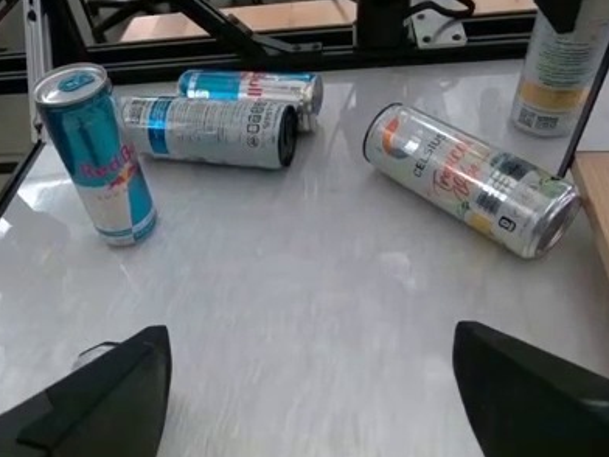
Q: If the gripper drifted off the can near (236, 132) and ended up over the canned beverage near (516, 202), which way did it drift, right or left?
1: right
2: left
A: 1
Q: Which arrow key, right or left, moves a cursor on this image from the can near (236, 132) toward the canned beverage near (516, 202)?
1: right
2: left
A: 1
Q: Rejecting the object shown lower in the frame, which of the canned beverage near (516, 202) or the can near (236, 132) would be chosen?
1: the canned beverage
2: the can
A: 2
